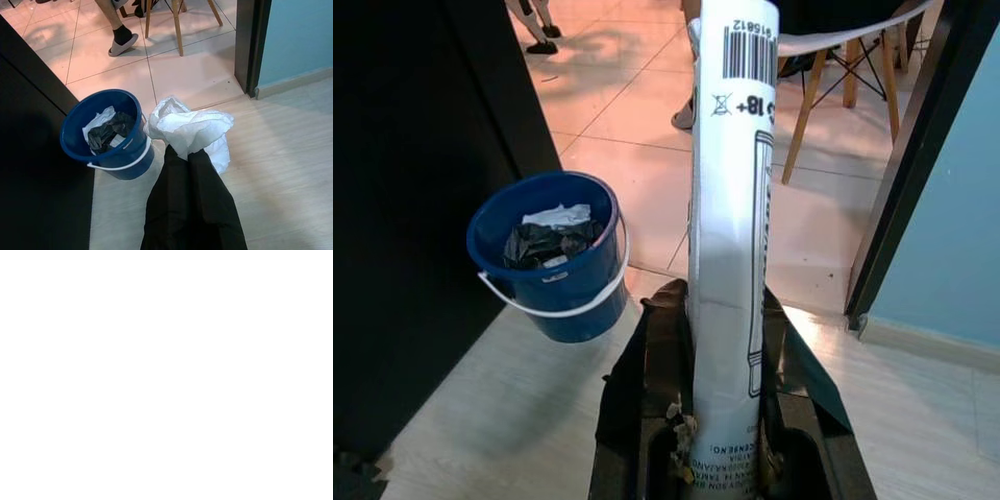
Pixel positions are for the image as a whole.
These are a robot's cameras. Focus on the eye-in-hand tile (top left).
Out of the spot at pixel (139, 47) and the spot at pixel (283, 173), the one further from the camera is the spot at pixel (139, 47).
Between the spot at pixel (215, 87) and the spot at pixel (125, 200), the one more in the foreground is the spot at pixel (125, 200).
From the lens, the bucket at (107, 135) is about 73.9 cm away.
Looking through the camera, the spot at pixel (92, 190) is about 87.5 cm away.
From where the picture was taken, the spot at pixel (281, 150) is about 80.4 cm away.
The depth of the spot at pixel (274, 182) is 74.4 cm.
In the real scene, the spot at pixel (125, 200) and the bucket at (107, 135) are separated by 27.7 cm, point to point.
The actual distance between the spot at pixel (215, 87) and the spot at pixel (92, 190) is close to 73.5 cm.
